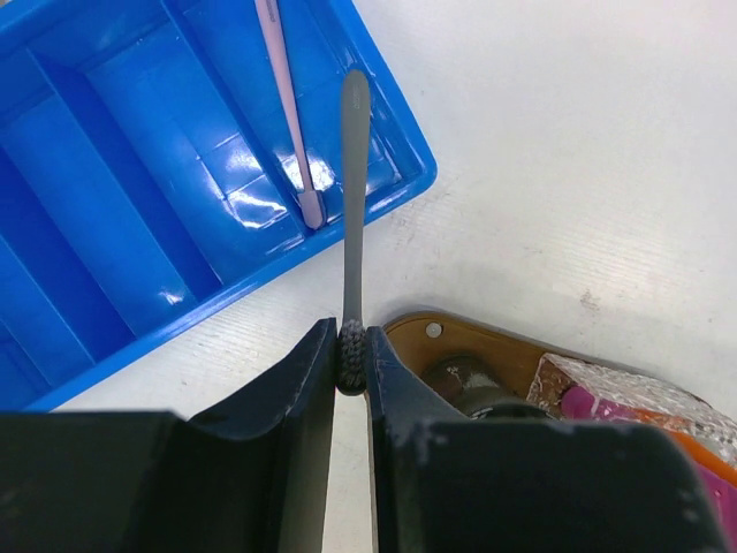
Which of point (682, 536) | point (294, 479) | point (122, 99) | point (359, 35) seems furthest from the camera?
point (122, 99)

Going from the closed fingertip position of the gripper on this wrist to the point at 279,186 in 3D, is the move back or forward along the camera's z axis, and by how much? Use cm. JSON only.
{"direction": "forward", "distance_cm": 17.1}

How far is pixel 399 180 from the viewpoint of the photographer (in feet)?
1.12

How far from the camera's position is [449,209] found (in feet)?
1.16

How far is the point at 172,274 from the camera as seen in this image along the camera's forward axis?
1.143 feet

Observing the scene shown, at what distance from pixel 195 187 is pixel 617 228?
1.088 ft

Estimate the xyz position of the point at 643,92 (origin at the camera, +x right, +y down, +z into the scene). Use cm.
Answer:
(21.2, -14.5, 34.3)

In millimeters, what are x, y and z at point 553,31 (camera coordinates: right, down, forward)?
(139, -186, 333)

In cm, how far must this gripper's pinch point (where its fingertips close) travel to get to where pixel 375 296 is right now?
21.4

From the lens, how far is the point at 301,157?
1.075 ft

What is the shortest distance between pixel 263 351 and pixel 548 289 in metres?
0.24

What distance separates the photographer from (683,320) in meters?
0.38

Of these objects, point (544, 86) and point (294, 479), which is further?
point (544, 86)

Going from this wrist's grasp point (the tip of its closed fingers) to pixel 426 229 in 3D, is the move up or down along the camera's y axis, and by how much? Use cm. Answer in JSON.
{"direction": "up", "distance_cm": 5.8}

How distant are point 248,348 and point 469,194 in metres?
0.21

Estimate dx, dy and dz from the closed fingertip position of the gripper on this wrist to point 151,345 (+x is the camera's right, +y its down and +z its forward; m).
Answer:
(-0.126, 0.021, 0.125)

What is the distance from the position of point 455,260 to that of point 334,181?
113 millimetres

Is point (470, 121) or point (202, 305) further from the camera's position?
point (470, 121)

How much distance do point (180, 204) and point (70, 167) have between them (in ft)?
0.28

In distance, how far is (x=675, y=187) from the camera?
356mm

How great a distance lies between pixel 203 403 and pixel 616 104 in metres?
0.41

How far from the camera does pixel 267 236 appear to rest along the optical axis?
0.35 meters

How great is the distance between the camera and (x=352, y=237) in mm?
157

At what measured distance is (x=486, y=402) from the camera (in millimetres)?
245

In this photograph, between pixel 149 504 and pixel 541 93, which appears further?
pixel 541 93

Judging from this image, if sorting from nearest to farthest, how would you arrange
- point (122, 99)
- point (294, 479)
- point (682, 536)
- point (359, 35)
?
point (682, 536)
point (294, 479)
point (359, 35)
point (122, 99)

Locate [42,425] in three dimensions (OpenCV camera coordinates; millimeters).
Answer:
(-24, 11, 33)
